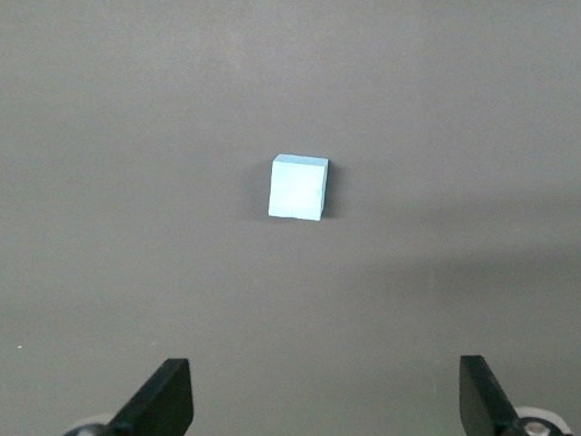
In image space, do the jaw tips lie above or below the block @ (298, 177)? below
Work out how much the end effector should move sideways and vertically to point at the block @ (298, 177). left: 54mm, up: 71mm
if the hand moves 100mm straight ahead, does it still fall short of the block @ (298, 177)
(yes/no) yes
